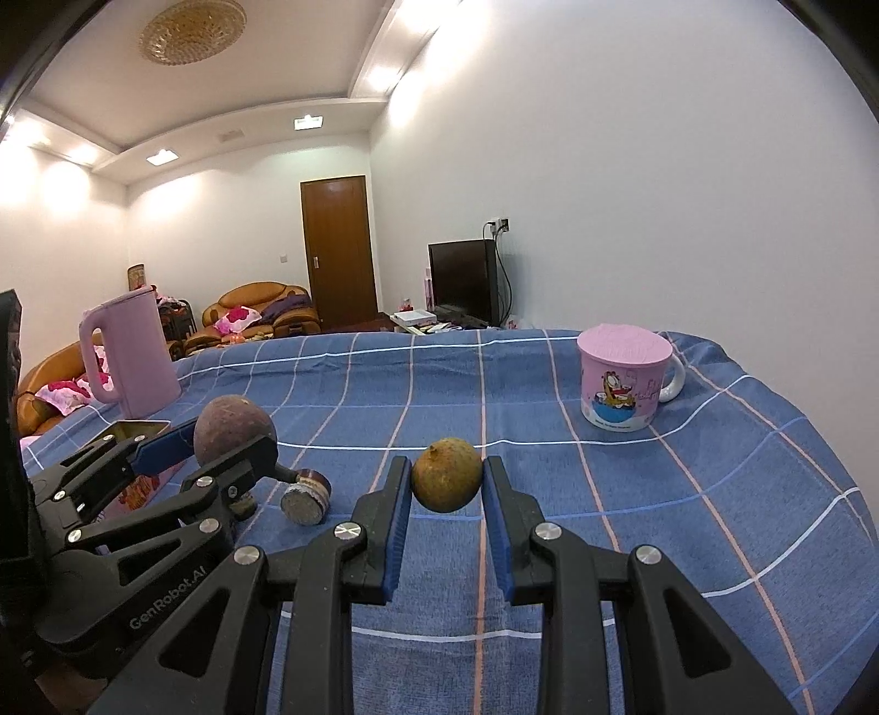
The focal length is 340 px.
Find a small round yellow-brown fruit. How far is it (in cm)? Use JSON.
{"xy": [446, 472], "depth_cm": 10.9}
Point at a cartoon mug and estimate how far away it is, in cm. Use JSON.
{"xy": [624, 361], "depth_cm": 27.4}
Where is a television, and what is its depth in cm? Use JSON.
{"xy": [462, 267], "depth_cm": 181.6}
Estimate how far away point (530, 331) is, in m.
0.437
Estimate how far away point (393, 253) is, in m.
3.565
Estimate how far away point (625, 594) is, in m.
0.058
